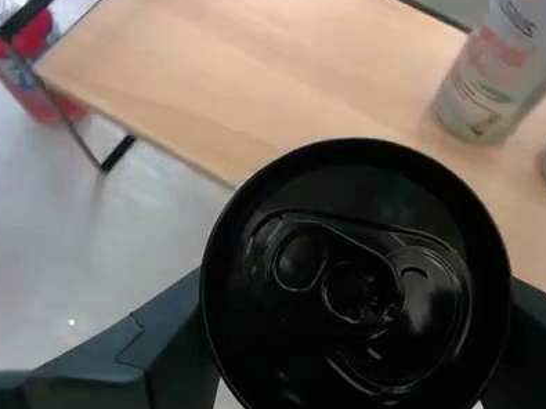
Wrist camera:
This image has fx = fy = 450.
Let me know the depth of pixel (119,172). (Unit: millimeters) Just the number. 443
Find the distance between pixel (199,160) and the camera. (Unit: millimeters) Just the number. 290
Estimate depth: pixel (543,21). (Unit: millimeters) Just the number. 192
Work out how far pixel (199,160) is from pixel (426,232). (Unit: millimeters) Just the number. 221
Next: pixel (328,31) or pixel (277,183), which is closer to the camera? pixel (277,183)
Now find how far pixel (328,31) is from pixel (543,21). (Unit: millimeters) Just the number. 169
Find the depth of pixel (487,140). (Unit: millimeters) Just the number. 279
How far is pixel (426,232) from where the picture was taken? (Unit: millimeters) Just the number. 85
